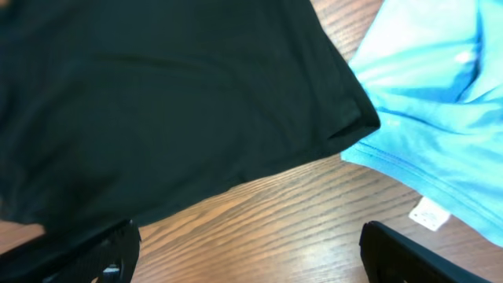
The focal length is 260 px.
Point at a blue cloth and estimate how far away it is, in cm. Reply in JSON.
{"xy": [427, 63], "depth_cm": 22.1}
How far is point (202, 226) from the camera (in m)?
0.336
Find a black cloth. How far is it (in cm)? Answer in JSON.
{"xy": [175, 97], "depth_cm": 31.9}
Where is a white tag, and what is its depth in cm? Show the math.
Location: (428, 215)
Edges: (423, 225), (436, 204)
Size in pixels = √((436 - 423)² + (225 - 204)²) = 25 px
Actual size ≈ 2.4 cm
Distance from the camera = focal length × actual size / size in pixels = 260 × 2.4 / 25 = 25.0 cm
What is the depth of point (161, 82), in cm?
32.3
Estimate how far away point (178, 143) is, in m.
0.327
